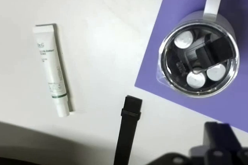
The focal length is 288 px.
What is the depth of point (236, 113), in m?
0.428
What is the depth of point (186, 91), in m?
0.326
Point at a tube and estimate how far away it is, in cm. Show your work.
Pixel: (51, 65)
Edge pixels: (42, 25), (60, 117)
Size in the image = sqrt((60 - 42)^2 + (117 - 25)^2) = 94 px
Actual size: about 14.2 cm
Distance = focal length * actual size / size in the image = 288 * 14.2 / 94 = 43.5 cm
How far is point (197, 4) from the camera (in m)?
0.375
